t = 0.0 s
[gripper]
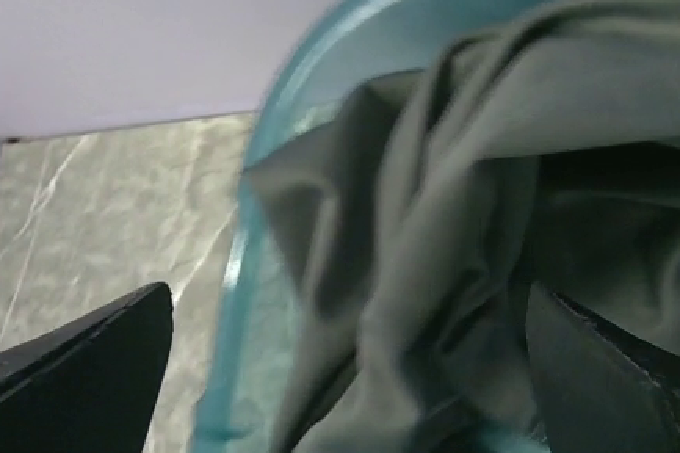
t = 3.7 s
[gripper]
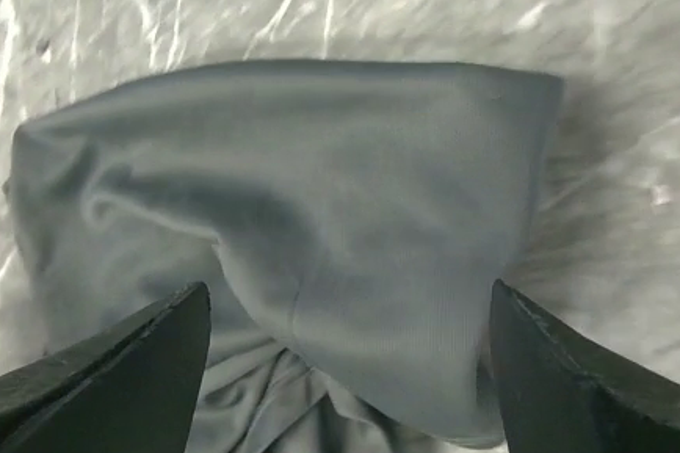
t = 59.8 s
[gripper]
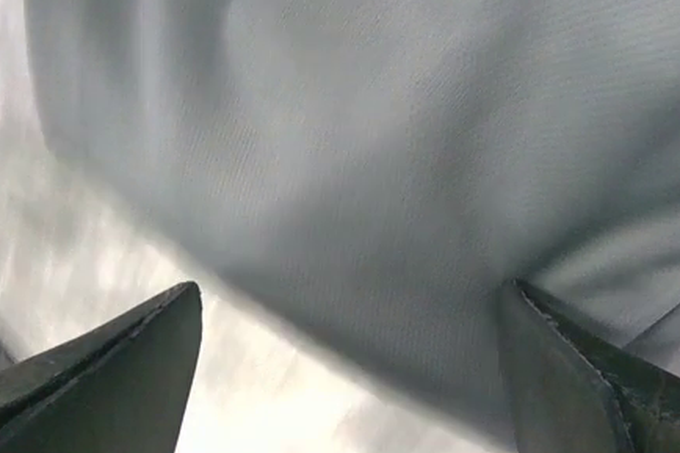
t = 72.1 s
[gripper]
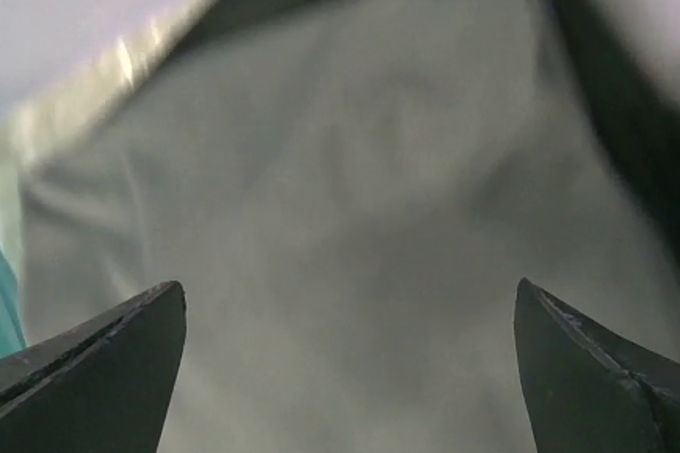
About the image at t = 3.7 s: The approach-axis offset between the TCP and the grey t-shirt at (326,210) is 0.09 meters.
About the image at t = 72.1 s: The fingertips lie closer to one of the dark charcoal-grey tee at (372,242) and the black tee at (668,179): the dark charcoal-grey tee.
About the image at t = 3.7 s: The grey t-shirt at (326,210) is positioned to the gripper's left.
